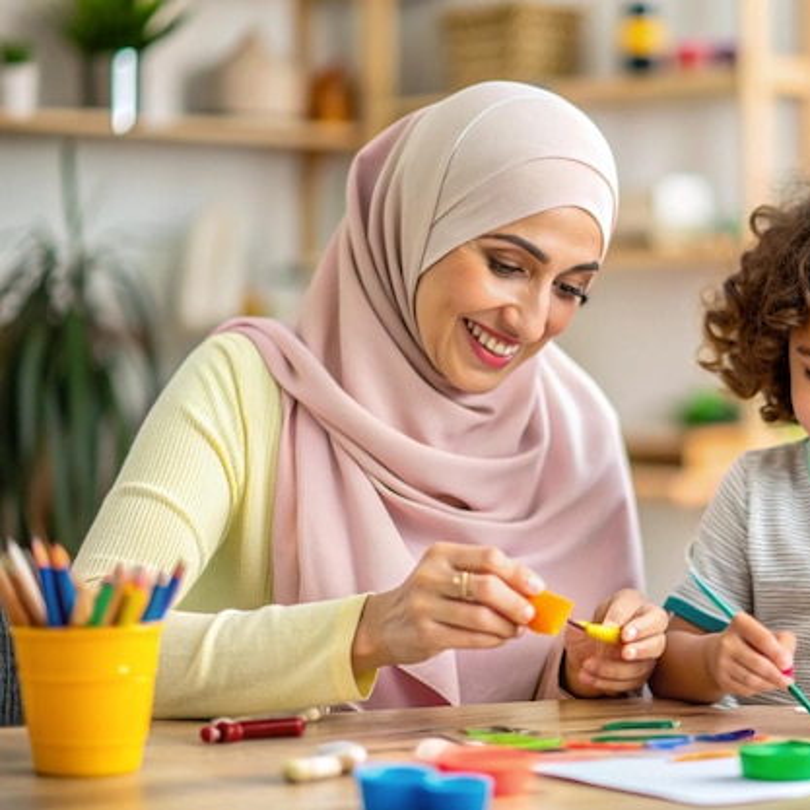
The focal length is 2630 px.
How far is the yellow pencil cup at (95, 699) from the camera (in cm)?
159.6
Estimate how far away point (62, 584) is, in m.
1.590
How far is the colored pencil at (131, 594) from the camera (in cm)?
159.1
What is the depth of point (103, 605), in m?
1.591
